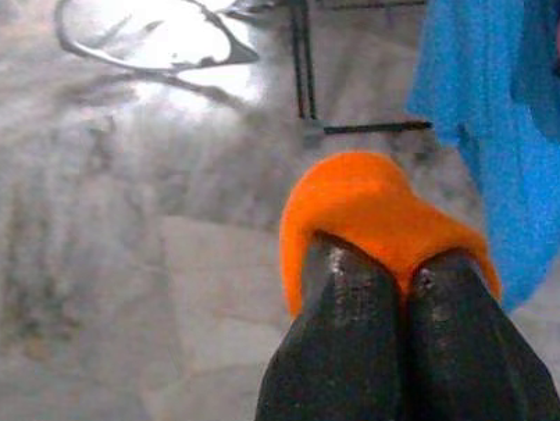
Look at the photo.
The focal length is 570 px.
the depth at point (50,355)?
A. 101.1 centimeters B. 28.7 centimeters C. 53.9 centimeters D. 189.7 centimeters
A
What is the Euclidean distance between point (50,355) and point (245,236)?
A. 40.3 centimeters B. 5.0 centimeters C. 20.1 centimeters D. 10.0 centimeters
A
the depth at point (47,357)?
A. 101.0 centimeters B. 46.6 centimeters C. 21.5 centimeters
A
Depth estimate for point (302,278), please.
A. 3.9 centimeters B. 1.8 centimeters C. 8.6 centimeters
C
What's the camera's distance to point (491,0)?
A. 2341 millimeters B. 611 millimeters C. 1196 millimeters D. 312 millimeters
B
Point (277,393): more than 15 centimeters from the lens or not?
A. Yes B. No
B
